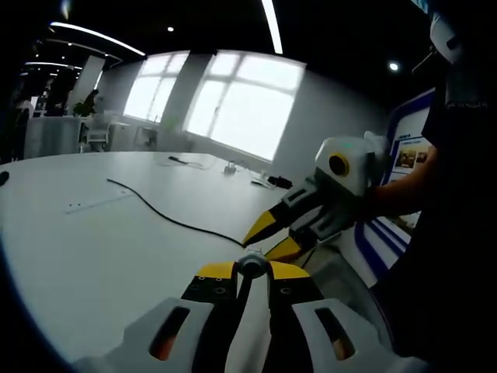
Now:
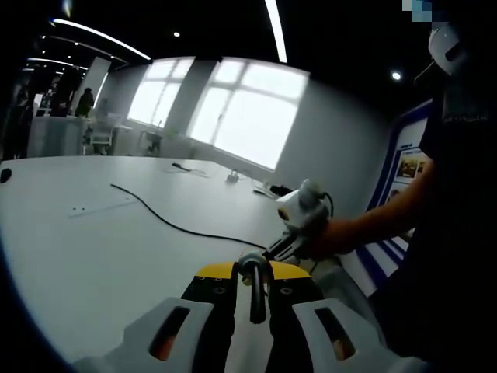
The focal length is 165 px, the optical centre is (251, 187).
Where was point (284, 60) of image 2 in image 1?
[280, 51]
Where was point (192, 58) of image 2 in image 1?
[187, 52]
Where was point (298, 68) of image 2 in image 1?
[294, 59]
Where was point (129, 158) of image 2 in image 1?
[125, 154]
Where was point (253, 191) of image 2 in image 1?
[251, 182]
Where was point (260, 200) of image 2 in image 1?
[258, 191]
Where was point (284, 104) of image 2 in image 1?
[280, 95]
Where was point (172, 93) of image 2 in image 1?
[168, 88]
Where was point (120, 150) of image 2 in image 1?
[117, 146]
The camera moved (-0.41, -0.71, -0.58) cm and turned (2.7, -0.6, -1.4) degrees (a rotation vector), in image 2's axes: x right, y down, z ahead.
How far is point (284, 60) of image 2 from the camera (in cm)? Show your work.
Match in image 1: (280, 51)
Lens distortion: too large to triangulate
Depth by eye ~ 204.9 cm
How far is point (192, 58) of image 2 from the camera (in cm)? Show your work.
Match in image 1: (187, 52)
Lens distortion: too large to triangulate
Depth by eye ~ 267.3 cm
